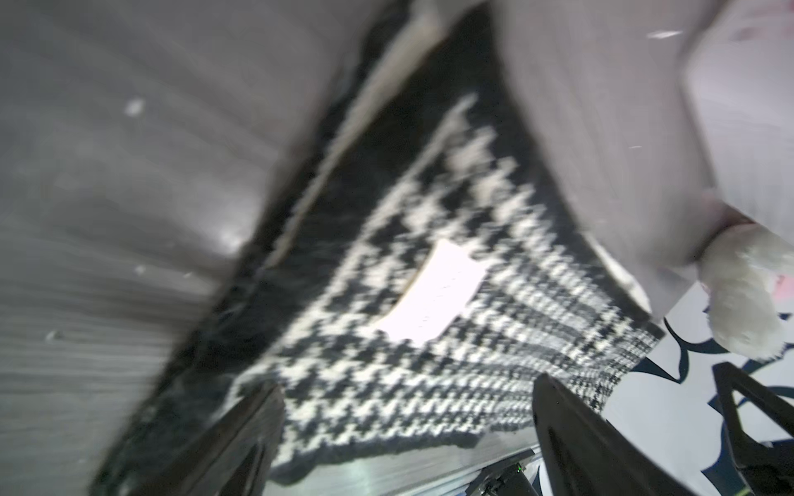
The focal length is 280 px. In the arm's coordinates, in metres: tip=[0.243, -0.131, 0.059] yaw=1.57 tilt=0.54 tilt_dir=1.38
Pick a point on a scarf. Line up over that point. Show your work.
Scarf: pixel (493, 356)
Going straight down, the gripper lands at: (351, 309)
Error right in the image ≈ 0.108 m
Error up in the image ≈ -0.100 m
Image right, in the arm's axes = (cos(yaw), sin(yaw)) = (cos(1.57), sin(1.57)) = (0.001, 1.000)
Image up, in the arm's axes = (-sin(yaw), cos(yaw)) = (-1.000, 0.001)
Move = error right × image right + error up × image up = 0.108 × (0.001, 1.000) + (-0.100) × (-1.000, 0.001) = (0.100, 0.108) m
Target = tip + move = (0.243, -0.131) + (0.100, 0.108) = (0.343, -0.023) m
Length of the move = √(0.100² + 0.108²) = 0.147 m
Lined up before moving (within 0.02 m)? 0.147 ≥ 0.02, so no
